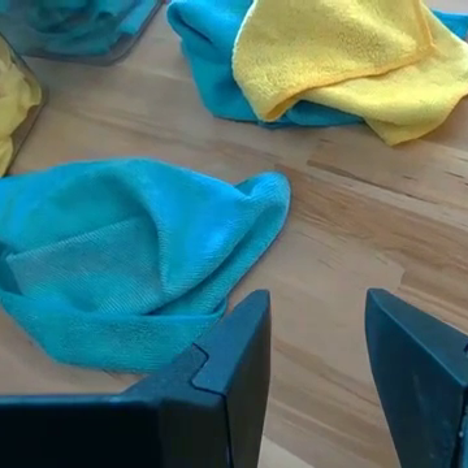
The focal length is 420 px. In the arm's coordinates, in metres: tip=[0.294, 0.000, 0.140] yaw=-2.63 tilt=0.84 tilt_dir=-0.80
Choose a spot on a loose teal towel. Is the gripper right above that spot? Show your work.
Loose teal towel: pixel (120, 260)
Where the gripper would land: (375, 375)
Error right in the picture ≈ -0.169 m
Error up in the picture ≈ 0.080 m
Picture right, in the arm's axes = (cos(yaw), sin(yaw)) = (cos(-2.63), sin(-2.63)) = (-0.872, -0.490)
Picture up, in the arm's axes = (-sin(yaw), cos(yaw)) = (0.490, -0.872)
Move = error right * picture right + error up * picture up = -0.169 * (-0.872, -0.490) + 0.080 * (0.490, -0.872) = (0.187, 0.013) m
New position = tip + move = (0.294, 0.000) + (0.187, 0.013) = (0.481, 0.013) m
Length of the move = sqrt(0.187^2 + 0.013^2) = 0.187 m
Lined up (within 0.02 m)? 0.187 >= 0.02, so no
